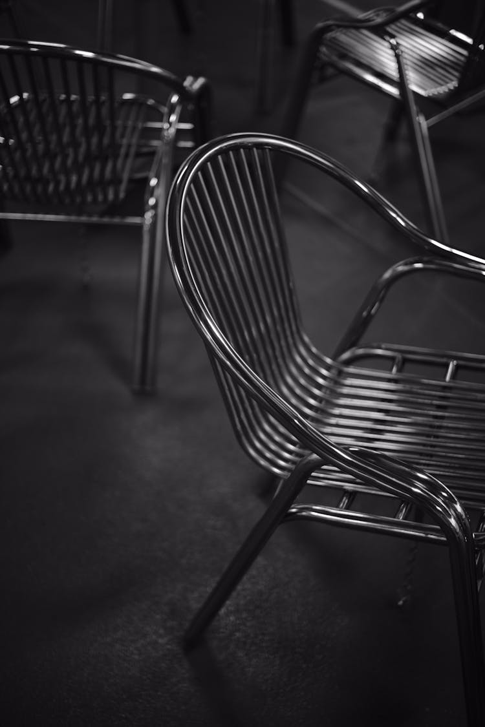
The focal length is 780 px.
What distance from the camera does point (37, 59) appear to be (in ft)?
11.0

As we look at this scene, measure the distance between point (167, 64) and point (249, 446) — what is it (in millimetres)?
2823

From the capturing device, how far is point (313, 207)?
2.80 metres

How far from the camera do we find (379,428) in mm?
1426

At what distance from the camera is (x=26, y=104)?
224cm

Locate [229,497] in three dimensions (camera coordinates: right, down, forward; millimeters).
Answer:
(-30, 320, 1848)

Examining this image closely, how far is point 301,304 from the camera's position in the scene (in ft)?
7.93

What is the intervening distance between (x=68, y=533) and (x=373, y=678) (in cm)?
73

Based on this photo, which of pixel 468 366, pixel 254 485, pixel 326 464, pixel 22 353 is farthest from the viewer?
pixel 22 353

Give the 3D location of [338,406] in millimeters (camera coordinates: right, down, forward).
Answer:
(187, 84, 1510)

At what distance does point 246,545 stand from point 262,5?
2521mm

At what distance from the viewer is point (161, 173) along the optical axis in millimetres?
2152

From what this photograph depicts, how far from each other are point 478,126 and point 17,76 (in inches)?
81.3

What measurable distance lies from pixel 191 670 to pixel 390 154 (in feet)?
7.16

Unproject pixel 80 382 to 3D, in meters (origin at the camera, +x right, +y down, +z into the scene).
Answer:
(-0.45, 0.05, 2.14)

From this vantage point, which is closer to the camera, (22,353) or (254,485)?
(254,485)

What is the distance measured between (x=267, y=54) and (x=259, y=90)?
14 centimetres

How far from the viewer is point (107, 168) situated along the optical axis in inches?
84.7

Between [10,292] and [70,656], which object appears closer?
[70,656]

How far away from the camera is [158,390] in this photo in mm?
2131

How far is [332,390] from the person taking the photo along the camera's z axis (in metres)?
1.54

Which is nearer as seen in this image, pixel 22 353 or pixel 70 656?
pixel 70 656

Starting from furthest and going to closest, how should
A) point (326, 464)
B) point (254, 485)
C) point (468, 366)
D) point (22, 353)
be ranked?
1. point (22, 353)
2. point (254, 485)
3. point (468, 366)
4. point (326, 464)
